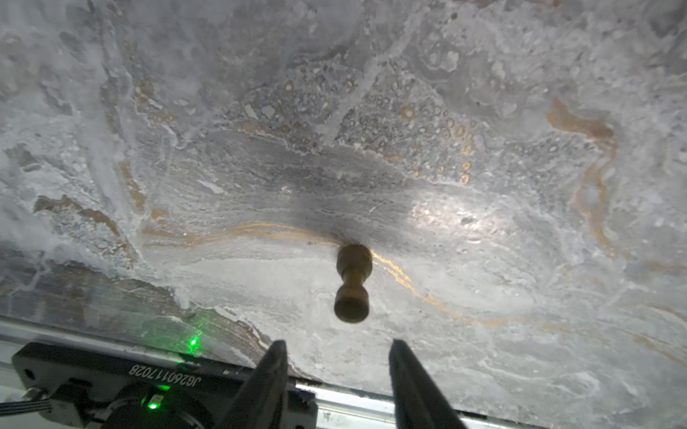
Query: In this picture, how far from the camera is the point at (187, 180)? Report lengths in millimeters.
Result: 118 millimeters
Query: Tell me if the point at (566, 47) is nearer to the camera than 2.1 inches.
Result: No
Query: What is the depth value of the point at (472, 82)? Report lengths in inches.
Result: 3.7 inches
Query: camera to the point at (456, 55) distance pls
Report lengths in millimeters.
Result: 90 millimeters
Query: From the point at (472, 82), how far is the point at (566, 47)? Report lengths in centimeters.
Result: 3.0 centimeters
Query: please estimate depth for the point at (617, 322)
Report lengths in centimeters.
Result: 13.2 centimeters
